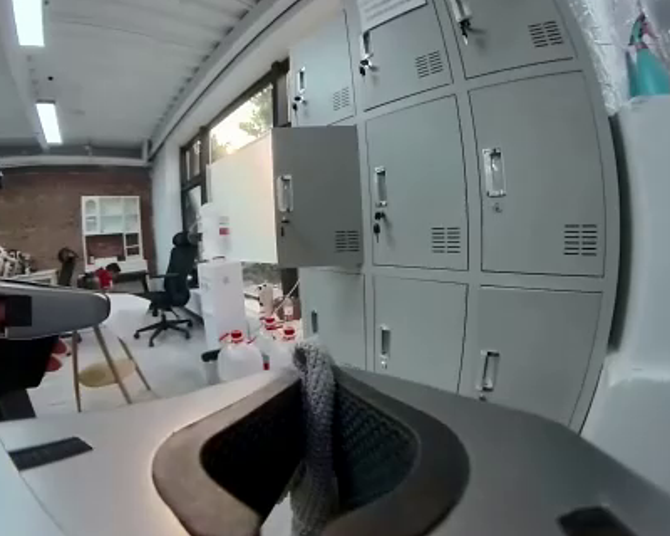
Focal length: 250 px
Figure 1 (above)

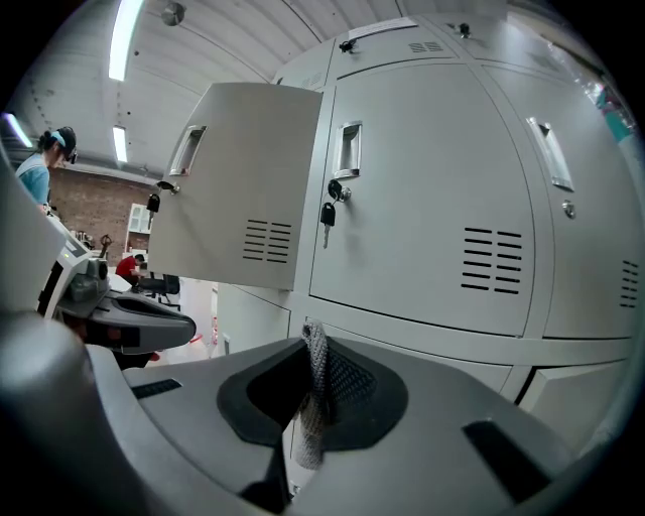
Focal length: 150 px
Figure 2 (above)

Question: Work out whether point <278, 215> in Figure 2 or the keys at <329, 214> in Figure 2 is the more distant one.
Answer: Point <278, 215> in Figure 2.

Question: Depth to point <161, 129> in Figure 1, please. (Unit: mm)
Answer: 2864 millimeters.

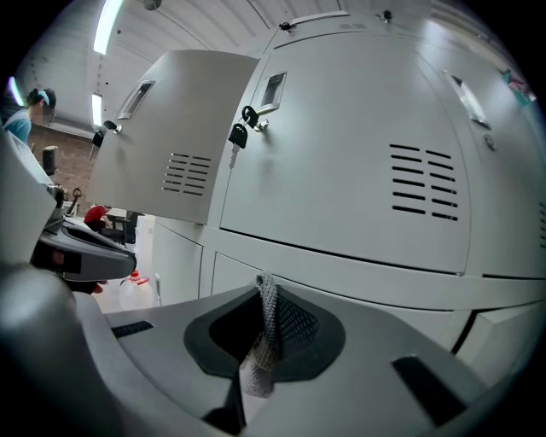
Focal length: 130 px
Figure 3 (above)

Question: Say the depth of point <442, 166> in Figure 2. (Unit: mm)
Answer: 129 millimeters.

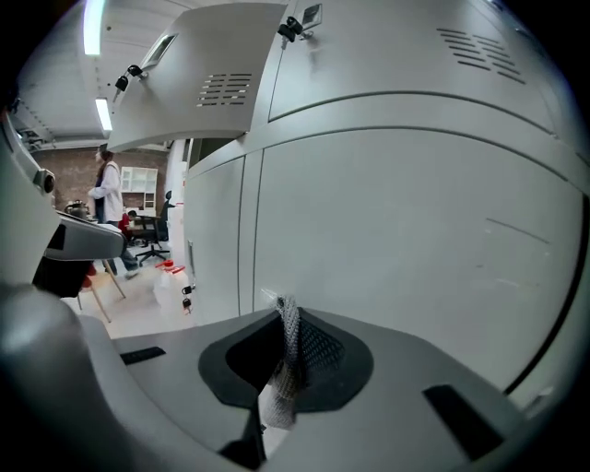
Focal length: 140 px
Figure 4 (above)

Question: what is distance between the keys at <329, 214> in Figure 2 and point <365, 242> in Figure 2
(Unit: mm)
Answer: 53 millimeters.

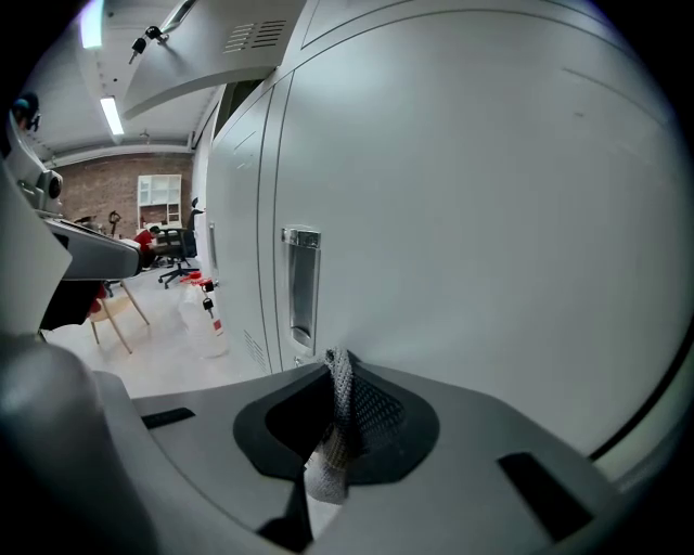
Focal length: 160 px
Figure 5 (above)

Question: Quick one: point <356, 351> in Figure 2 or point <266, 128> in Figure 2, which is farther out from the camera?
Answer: Point <266, 128> in Figure 2.

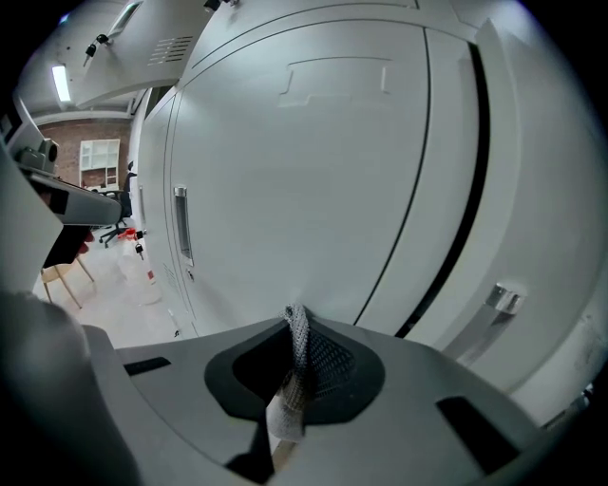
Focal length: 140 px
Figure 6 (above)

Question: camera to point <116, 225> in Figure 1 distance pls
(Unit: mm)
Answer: 3153 millimeters.

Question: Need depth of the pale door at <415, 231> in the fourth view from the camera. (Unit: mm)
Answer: 65 millimeters.

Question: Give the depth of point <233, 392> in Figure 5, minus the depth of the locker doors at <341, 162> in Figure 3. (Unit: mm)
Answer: -45 millimeters.

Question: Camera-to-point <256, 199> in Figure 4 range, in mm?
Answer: 135 millimeters.

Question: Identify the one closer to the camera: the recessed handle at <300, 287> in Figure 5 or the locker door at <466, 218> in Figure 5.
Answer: The locker door.

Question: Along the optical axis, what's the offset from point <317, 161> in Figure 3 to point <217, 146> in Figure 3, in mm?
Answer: 66 millimeters.

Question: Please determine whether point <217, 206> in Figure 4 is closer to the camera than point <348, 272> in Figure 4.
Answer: No.

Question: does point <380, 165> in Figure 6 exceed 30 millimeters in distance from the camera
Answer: Yes.

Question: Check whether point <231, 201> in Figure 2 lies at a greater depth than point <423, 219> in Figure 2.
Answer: Yes.

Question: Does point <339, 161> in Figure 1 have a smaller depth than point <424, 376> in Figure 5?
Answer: No.

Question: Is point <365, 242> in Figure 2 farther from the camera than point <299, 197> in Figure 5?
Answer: Yes.

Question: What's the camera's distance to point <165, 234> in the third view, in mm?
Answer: 252 millimeters.

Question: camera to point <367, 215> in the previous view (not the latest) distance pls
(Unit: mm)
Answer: 77 millimeters.

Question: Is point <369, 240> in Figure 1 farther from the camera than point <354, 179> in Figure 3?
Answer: Yes.

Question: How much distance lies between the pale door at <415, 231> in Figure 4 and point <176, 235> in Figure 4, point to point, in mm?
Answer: 1600 millimeters.

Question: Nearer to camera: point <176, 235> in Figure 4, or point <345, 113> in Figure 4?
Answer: Point <345, 113> in Figure 4.

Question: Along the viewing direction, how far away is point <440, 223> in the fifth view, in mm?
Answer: 59 millimeters.

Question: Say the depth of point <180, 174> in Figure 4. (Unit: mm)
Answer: 1100 millimeters.

